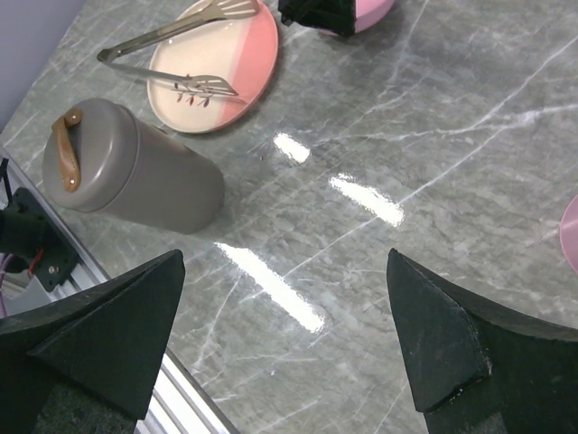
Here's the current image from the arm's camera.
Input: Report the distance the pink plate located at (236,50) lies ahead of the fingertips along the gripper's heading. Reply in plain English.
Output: 15.5 inches.
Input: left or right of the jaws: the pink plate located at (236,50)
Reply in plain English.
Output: Left, as far as I can tell.
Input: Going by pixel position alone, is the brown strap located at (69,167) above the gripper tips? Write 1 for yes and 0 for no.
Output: 1.
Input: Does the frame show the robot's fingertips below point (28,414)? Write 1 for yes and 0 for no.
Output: 0.
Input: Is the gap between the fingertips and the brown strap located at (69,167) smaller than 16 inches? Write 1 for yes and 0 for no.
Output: 1
